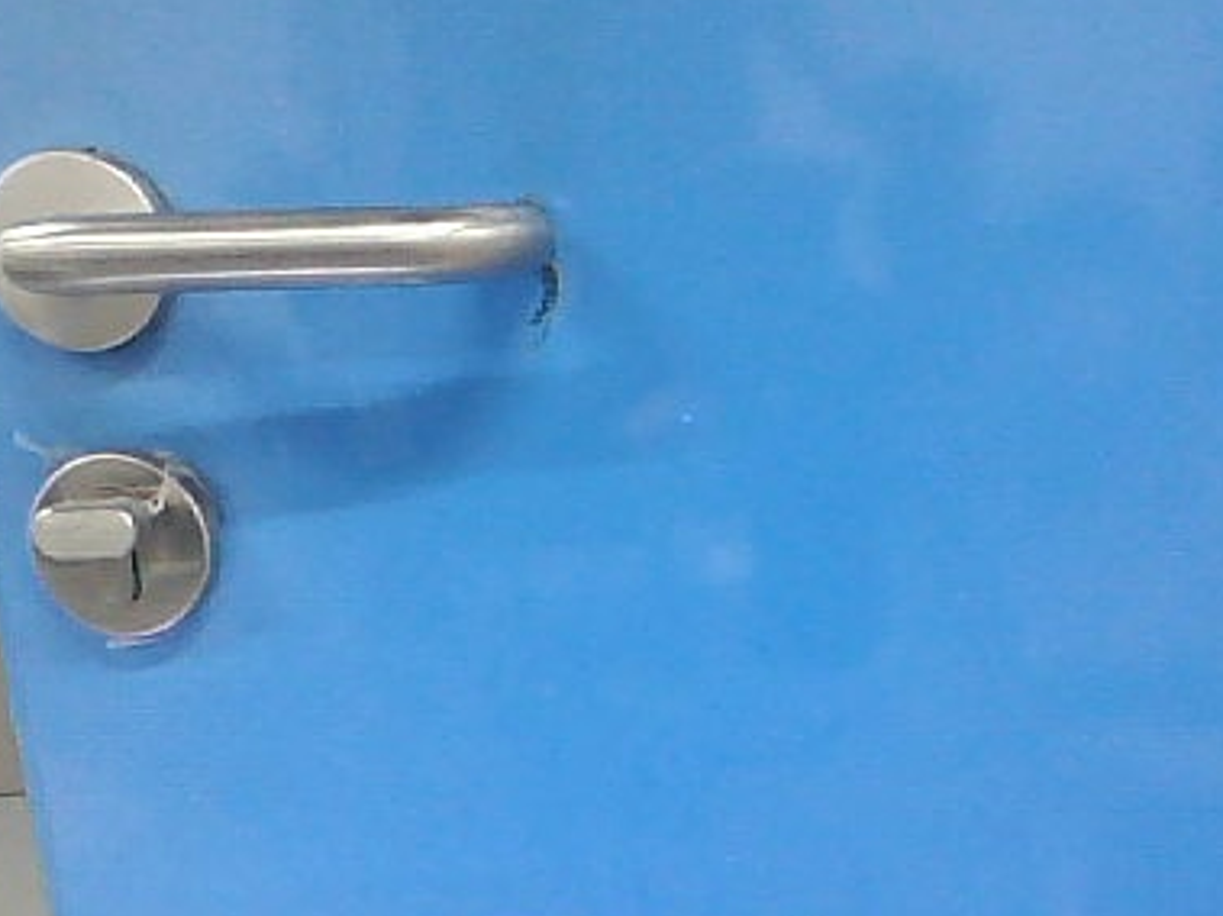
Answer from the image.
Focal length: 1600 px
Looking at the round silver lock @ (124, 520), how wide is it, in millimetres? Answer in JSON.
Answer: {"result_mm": 47}
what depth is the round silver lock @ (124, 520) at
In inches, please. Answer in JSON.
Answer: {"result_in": 17.0}
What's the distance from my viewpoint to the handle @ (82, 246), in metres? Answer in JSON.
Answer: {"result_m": 0.375}
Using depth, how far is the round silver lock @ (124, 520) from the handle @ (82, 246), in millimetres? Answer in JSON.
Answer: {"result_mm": 83}
